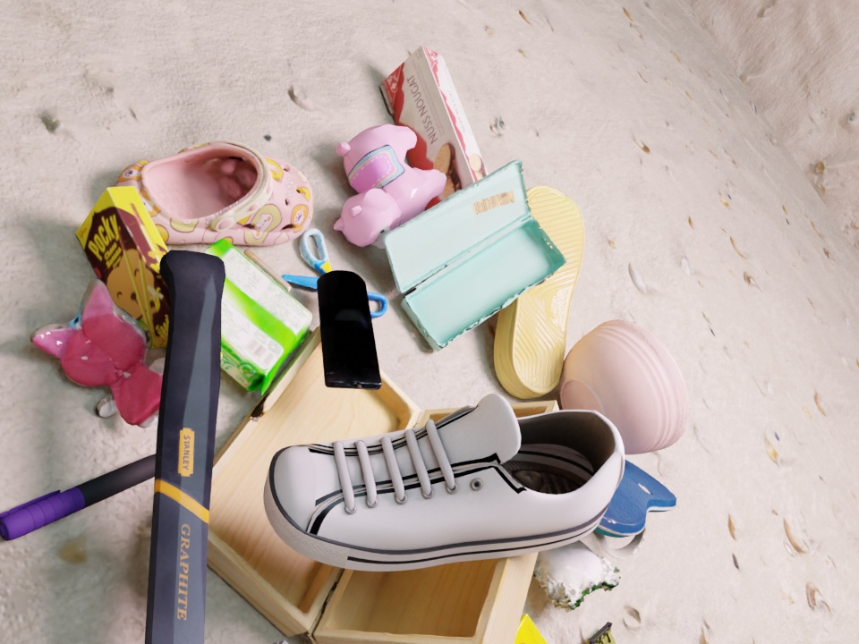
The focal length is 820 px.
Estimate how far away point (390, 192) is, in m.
0.824
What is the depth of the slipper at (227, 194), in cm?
70.4
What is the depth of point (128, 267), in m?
0.588
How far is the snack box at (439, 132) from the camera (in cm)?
96.5
